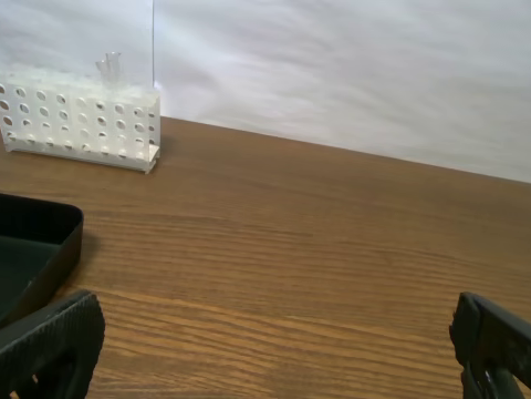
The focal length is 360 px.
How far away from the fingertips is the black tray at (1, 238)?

332 mm

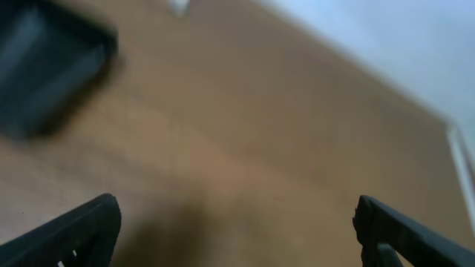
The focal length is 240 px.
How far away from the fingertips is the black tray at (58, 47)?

252 mm

